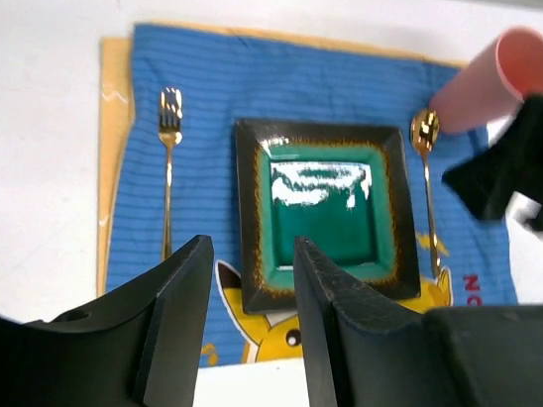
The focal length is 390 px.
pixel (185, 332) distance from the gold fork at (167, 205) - 12.4 in.
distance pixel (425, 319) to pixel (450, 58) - 23.6 in.
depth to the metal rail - Not found.
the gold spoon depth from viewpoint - 19.0 in.
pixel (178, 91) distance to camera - 16.6 in.
